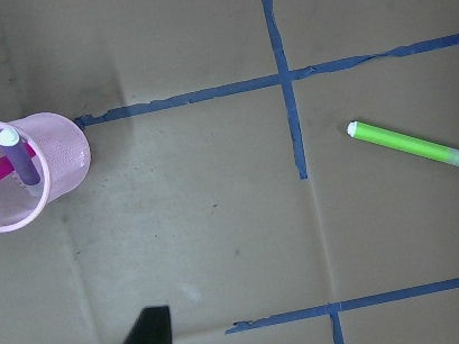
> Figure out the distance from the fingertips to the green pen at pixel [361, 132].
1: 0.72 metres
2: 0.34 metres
2
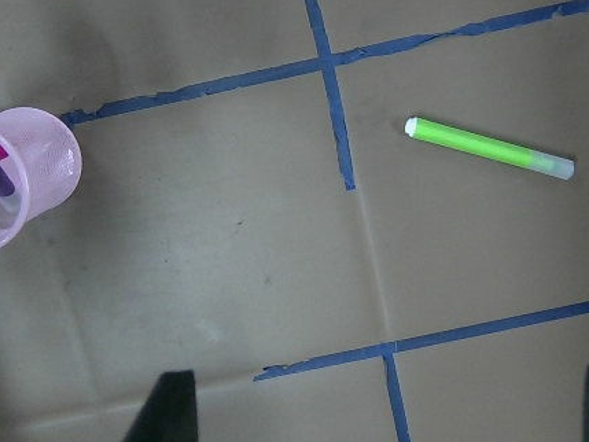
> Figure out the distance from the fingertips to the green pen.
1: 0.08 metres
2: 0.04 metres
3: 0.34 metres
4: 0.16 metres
3
